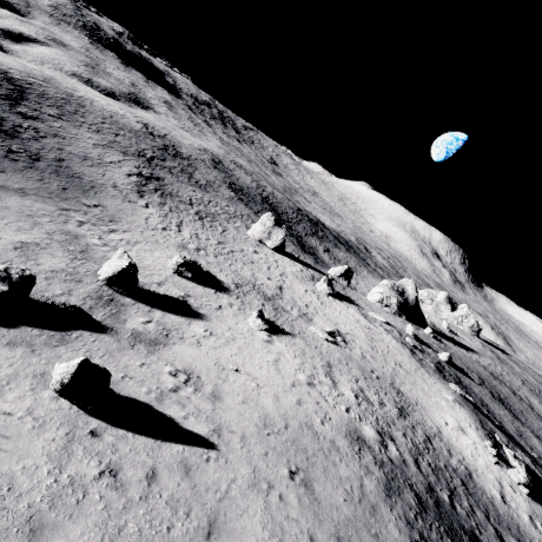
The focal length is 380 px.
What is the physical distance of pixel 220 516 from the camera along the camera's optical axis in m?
9.92

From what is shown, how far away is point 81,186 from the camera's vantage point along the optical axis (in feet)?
123

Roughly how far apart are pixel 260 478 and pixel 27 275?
38.6ft

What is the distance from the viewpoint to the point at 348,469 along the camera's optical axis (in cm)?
1524

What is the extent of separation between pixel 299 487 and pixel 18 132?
4256 cm

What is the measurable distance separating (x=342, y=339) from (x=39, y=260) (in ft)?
77.2

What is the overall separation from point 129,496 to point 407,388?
25.5 m

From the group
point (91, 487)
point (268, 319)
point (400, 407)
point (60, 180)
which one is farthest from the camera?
point (60, 180)

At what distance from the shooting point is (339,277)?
70.2 metres

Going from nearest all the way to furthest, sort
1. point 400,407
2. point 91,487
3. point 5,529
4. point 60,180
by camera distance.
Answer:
point 5,529, point 91,487, point 400,407, point 60,180

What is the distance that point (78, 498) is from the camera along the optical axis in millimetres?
8378

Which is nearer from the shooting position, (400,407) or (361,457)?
(361,457)

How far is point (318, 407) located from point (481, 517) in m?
9.05

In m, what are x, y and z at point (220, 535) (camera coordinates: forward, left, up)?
(9.42, 1.22, -6.41)

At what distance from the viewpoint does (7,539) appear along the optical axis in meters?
7.04

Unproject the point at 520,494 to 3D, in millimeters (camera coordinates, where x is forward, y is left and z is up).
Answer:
(23831, -14992, -13397)

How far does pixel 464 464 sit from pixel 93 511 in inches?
897

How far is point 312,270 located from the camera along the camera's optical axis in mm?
59287

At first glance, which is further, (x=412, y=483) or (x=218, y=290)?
(x=218, y=290)

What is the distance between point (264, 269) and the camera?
4525 cm

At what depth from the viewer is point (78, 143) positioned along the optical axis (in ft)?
151

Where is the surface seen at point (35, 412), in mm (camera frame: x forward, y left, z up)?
(10183, 6359, -3825)

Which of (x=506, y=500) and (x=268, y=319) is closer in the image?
(x=506, y=500)
